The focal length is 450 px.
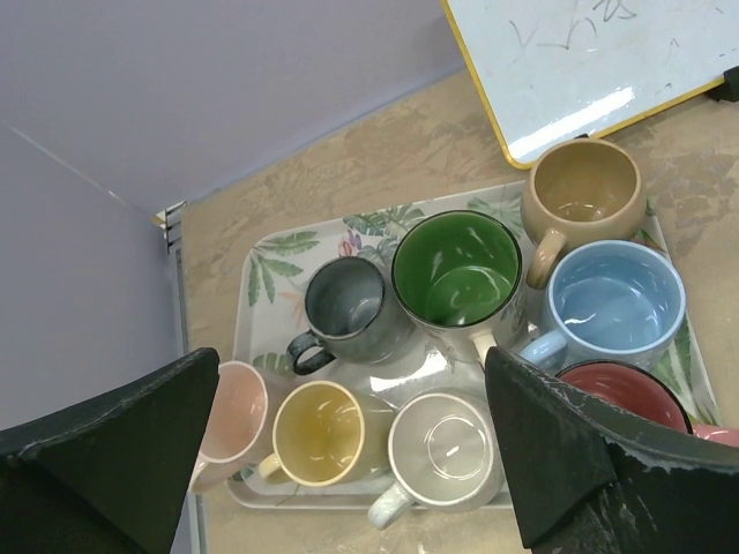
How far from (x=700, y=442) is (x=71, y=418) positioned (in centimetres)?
11.3

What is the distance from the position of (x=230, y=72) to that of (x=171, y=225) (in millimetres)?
260

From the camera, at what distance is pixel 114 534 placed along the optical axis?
3.44 inches

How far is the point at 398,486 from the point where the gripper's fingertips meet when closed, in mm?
231

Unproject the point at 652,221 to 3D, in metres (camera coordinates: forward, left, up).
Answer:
(0.410, -0.256, 0.055)

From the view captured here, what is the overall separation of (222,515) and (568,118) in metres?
0.54

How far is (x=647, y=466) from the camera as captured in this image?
0.06 meters

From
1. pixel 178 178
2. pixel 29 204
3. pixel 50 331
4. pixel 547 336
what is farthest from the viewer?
pixel 178 178

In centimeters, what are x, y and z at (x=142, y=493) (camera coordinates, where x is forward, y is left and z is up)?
(9.8, 5.1, -4.7)

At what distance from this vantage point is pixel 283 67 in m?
0.54

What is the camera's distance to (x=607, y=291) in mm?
403

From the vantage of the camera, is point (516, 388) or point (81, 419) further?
point (516, 388)

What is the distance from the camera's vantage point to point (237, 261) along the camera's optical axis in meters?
0.59

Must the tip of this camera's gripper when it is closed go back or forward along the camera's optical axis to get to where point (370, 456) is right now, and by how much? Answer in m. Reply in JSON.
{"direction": "forward", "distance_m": 0.204}

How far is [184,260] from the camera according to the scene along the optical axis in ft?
2.06

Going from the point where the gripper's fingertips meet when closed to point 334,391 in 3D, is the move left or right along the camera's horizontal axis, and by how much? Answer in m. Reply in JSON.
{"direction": "left", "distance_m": 0.026}

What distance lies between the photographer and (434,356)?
1.448 ft

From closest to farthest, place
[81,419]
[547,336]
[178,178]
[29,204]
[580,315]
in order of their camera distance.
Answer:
1. [81,419]
2. [547,336]
3. [580,315]
4. [29,204]
5. [178,178]

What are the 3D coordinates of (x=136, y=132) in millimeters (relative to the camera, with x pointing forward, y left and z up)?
(563, 302, 188)

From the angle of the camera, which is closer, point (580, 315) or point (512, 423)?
point (512, 423)

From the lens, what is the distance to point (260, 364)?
509 mm

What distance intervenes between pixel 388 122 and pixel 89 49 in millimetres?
343

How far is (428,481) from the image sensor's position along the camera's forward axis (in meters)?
0.39

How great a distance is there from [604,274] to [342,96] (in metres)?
0.40

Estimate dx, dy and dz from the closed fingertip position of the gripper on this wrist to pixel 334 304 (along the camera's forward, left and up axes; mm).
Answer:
(299, 32, 2)

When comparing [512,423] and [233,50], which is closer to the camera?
[512,423]

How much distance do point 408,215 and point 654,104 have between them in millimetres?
270
